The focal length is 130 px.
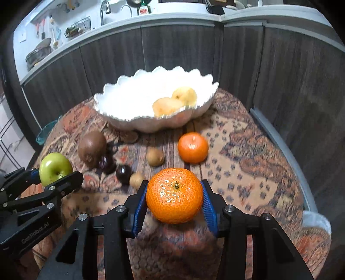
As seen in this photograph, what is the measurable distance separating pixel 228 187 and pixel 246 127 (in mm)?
151

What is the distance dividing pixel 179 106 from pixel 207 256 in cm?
24.0

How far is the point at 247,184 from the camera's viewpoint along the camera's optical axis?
16.5 cm

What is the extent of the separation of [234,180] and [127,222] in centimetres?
15.7

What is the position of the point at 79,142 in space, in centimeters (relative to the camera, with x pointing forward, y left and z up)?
(24.5, 21.7, 1.4)

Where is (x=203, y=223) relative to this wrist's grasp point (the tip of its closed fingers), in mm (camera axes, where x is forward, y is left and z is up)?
(7, -33, -52)

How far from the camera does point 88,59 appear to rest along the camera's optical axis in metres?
0.545

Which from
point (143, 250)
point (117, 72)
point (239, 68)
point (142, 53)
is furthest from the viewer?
point (117, 72)

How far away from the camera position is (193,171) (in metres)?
0.188

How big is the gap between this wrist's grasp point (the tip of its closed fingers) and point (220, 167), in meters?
0.090

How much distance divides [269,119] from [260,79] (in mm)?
144

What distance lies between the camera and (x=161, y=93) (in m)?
0.356

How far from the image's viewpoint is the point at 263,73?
31.3 centimetres

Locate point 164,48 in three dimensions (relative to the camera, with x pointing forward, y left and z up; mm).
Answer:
(577, 54, 544)

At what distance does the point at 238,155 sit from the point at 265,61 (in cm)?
35.1

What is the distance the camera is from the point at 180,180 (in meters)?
0.096

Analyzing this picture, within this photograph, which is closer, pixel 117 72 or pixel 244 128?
pixel 244 128

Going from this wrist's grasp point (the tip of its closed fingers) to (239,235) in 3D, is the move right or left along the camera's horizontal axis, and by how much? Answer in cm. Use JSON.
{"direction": "right", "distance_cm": 3.1}

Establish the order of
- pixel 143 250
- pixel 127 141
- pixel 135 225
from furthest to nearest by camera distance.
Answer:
1. pixel 127 141
2. pixel 143 250
3. pixel 135 225

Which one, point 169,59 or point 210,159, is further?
point 169,59

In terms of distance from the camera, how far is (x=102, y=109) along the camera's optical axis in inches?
9.43

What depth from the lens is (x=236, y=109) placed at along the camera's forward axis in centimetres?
30.3

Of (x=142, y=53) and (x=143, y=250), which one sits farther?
(x=142, y=53)

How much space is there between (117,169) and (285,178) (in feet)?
0.880

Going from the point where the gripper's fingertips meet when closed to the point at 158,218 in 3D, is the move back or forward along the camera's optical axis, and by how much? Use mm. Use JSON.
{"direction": "back", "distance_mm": 40}

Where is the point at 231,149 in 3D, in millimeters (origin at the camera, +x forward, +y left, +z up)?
(211, -95, -2)

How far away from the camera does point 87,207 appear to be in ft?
0.485
